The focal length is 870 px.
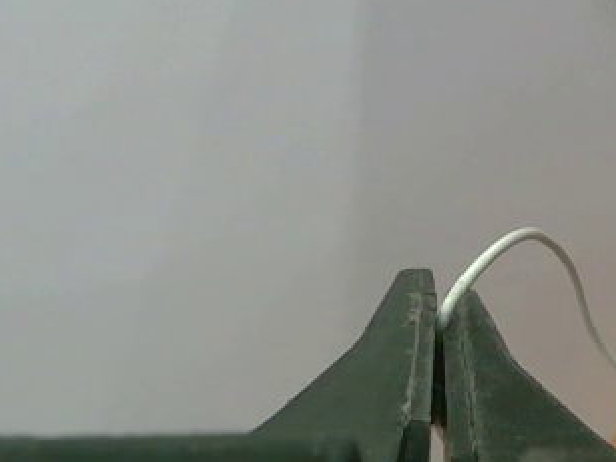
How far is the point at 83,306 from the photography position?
0.719m

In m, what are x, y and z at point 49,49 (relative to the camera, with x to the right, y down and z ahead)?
(-0.197, -0.141, 0.703)

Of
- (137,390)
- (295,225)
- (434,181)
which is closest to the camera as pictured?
(137,390)

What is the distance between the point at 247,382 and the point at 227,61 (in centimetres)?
28.2

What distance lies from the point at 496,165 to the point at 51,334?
47.5 centimetres

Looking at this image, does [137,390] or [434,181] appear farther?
[434,181]

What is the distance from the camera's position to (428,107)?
0.875 m

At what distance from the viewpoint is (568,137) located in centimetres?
97.1

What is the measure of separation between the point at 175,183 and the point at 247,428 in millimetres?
223

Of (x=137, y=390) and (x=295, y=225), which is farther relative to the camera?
(x=295, y=225)

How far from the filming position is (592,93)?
991mm

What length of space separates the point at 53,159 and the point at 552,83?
548 mm

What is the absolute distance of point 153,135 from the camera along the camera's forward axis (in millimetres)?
743

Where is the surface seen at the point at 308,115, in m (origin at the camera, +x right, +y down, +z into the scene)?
(0.002, -0.107, 0.811)

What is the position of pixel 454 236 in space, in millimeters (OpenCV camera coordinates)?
(154, 5, 895)

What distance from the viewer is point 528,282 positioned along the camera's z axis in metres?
0.943

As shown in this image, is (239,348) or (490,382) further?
(239,348)

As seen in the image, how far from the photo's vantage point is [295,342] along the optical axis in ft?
2.651

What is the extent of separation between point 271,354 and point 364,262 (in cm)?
12.6

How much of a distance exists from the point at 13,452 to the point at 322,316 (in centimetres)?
78.6

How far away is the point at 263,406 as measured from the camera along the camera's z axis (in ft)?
2.606

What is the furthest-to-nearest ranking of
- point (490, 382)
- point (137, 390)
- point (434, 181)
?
1. point (434, 181)
2. point (137, 390)
3. point (490, 382)

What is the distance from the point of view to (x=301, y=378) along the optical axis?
0.812 metres
